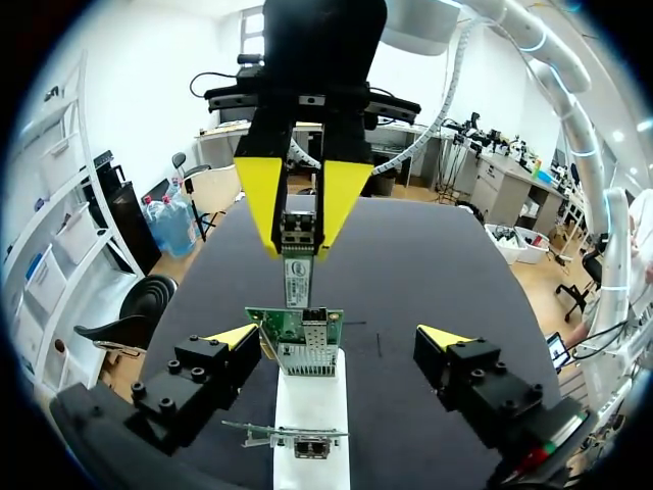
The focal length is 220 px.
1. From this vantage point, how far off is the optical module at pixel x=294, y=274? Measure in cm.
around 10cm
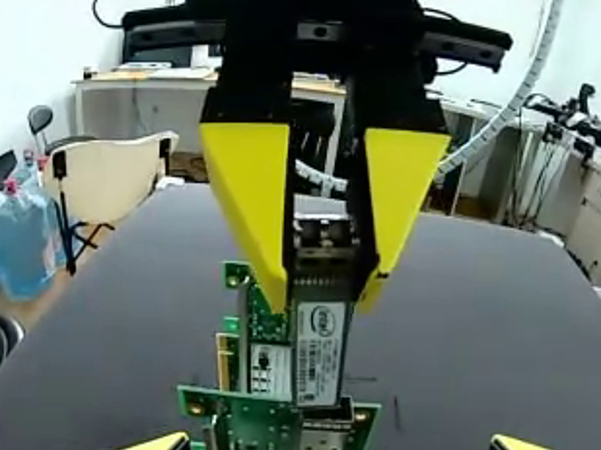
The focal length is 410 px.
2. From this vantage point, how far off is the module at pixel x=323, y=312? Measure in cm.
around 11cm
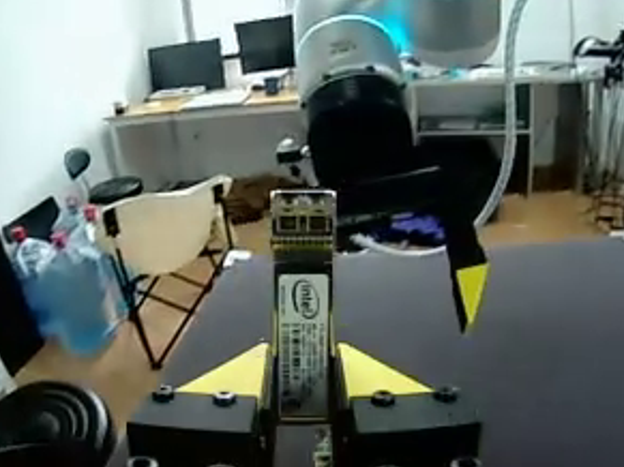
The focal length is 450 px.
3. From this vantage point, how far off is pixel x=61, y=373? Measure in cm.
around 159cm
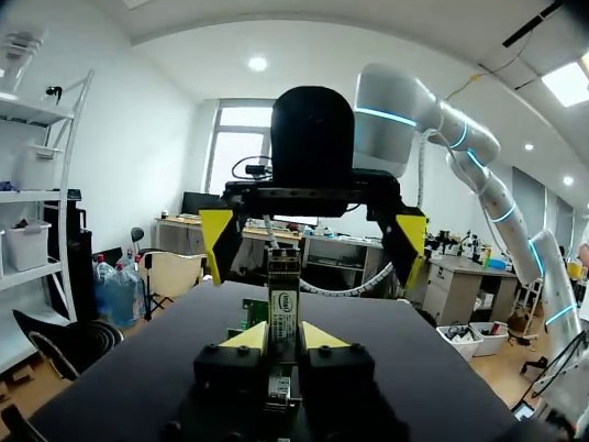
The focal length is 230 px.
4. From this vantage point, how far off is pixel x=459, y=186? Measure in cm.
around 275cm
